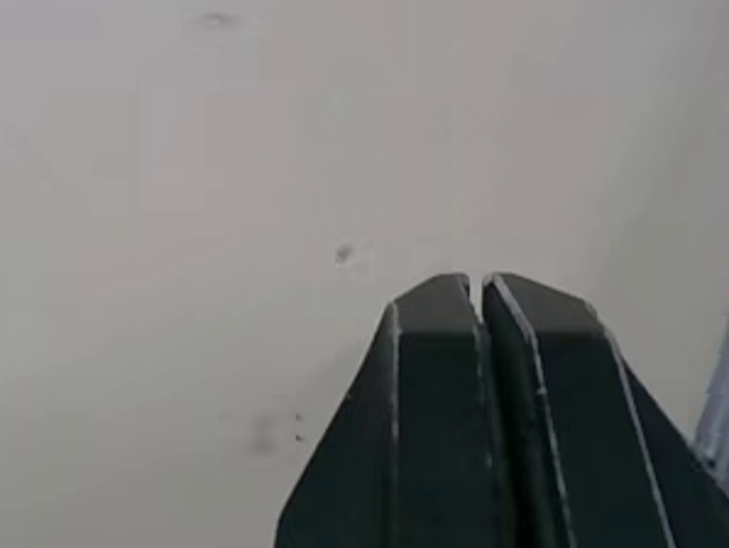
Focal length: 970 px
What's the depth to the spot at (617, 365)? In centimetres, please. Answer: 7 cm
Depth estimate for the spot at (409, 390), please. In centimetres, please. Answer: 7 cm
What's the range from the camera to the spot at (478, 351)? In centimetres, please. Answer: 7 cm
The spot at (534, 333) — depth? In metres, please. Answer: 0.07 m
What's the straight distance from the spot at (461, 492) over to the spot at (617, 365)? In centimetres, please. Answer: 2 cm
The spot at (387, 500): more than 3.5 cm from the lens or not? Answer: Yes
